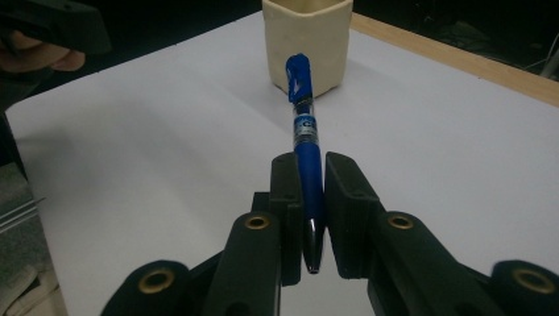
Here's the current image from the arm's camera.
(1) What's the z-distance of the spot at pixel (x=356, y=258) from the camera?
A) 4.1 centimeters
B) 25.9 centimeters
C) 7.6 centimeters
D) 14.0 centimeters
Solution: C
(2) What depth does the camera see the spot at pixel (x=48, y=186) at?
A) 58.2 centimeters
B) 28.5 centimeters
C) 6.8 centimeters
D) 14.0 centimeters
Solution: B
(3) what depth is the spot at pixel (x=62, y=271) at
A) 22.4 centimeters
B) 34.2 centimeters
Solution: A
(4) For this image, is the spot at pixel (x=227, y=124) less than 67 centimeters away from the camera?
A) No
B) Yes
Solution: B
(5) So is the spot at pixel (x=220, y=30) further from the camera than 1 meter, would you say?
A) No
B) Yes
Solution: A
